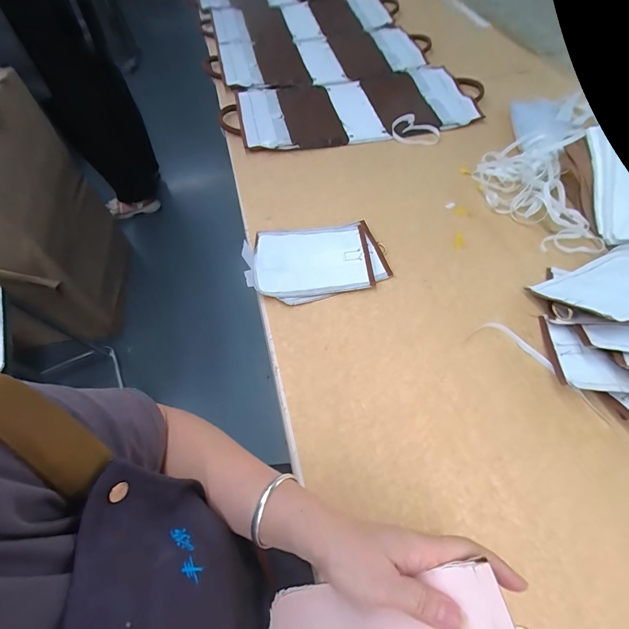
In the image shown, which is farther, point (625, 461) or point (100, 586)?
point (625, 461)

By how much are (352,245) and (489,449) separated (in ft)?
1.107

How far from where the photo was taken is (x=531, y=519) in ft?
1.220

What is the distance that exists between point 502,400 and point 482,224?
12.53 inches

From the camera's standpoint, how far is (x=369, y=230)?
58.0cm

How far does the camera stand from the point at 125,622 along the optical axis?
179 millimetres

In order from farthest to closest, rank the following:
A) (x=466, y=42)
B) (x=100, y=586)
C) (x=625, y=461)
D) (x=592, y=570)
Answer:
(x=466, y=42), (x=625, y=461), (x=592, y=570), (x=100, y=586)

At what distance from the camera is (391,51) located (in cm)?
86.2

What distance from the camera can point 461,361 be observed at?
1.521ft

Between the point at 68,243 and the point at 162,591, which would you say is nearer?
the point at 162,591

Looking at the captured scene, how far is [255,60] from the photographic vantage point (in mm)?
867

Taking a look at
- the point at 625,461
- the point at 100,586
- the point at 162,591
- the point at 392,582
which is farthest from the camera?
the point at 625,461

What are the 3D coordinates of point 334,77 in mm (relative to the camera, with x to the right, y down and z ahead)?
(48, -570, 838)

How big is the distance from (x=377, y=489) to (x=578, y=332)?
0.335m

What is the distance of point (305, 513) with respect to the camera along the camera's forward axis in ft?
0.889

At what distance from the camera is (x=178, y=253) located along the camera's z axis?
5.047ft

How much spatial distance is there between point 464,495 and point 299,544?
21.4 cm

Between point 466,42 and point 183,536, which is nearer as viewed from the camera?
point 183,536

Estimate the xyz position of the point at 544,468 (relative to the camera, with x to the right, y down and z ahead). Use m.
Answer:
(0.262, 0.176, 0.396)

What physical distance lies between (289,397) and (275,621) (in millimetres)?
214

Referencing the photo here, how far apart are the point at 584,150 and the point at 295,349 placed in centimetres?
57.3

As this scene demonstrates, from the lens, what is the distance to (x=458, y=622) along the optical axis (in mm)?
230

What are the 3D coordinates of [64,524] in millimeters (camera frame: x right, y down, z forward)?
(-132, 111, 184)
